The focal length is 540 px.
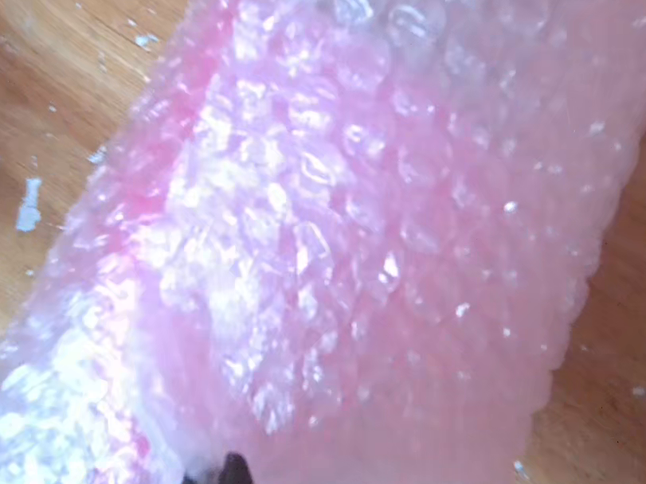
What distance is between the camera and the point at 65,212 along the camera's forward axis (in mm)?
187

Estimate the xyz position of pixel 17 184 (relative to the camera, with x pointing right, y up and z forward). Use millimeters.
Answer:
(-118, 20, 188)

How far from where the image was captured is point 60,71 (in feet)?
0.619

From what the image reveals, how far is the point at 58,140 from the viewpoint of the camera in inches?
7.39

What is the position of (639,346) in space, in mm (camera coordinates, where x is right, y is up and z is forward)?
(89, -27, 179)

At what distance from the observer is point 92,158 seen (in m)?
0.187

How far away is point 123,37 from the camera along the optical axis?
0.188 meters

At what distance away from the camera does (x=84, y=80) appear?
188 millimetres

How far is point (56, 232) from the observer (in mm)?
187

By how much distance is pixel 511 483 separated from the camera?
0.178 meters

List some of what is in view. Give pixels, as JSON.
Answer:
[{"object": "pink wine glass", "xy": [363, 213]}]
